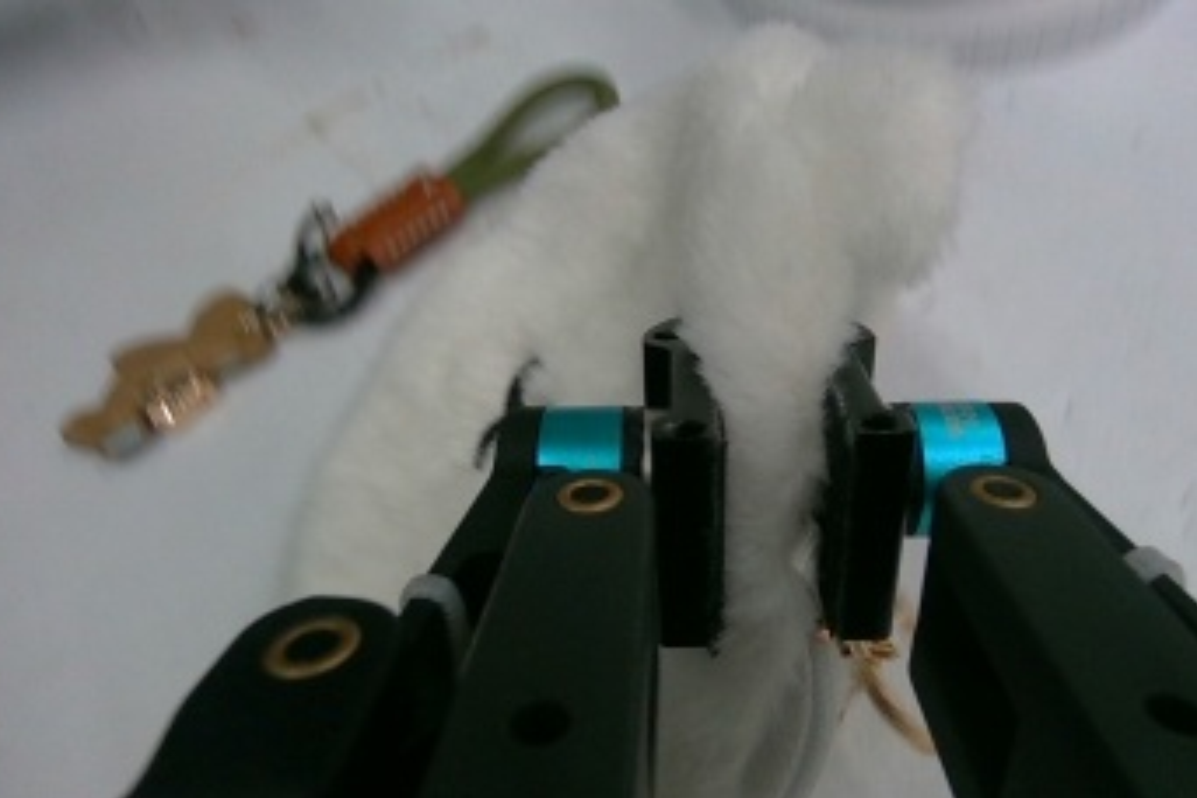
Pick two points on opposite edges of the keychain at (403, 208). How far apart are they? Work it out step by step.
Actual size ≈ 18.0 cm
Opposite edges: (78, 446), (587, 74)
Size in pixels = √((587 − 78)² + (446 − 74)²) = 630 px
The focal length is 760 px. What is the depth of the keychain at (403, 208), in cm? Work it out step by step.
Distance = focal length × actual size ÷ size in pixels = 760 × 18.0 ÷ 630 = 21.7 cm
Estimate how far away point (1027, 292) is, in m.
0.18
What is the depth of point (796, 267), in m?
0.10
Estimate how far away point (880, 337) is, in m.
0.18
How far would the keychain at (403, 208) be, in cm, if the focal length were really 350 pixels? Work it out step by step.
Distance = focal length × actual size ÷ size in pixels = 350 × 18.0 ÷ 630 = 10.0 cm
